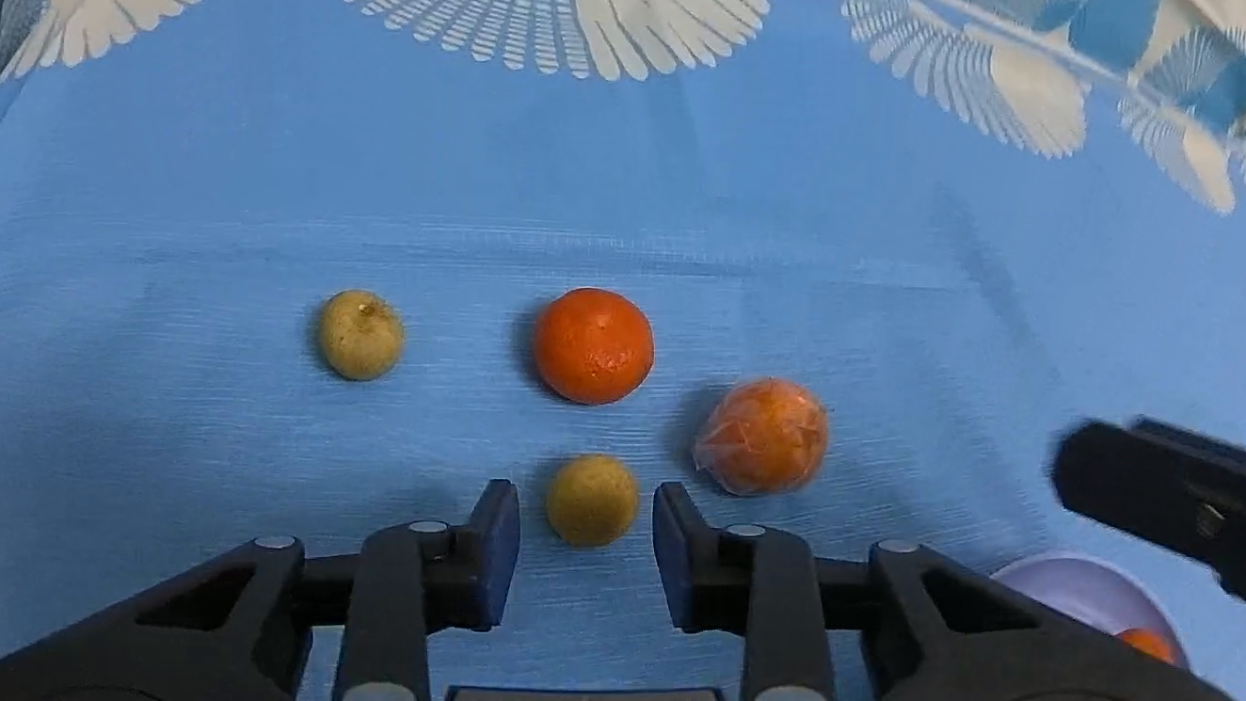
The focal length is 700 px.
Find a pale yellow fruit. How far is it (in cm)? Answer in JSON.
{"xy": [591, 495], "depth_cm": 19.2}
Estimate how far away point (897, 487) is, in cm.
23.4
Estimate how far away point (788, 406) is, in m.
0.210
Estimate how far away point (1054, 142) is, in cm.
39.3
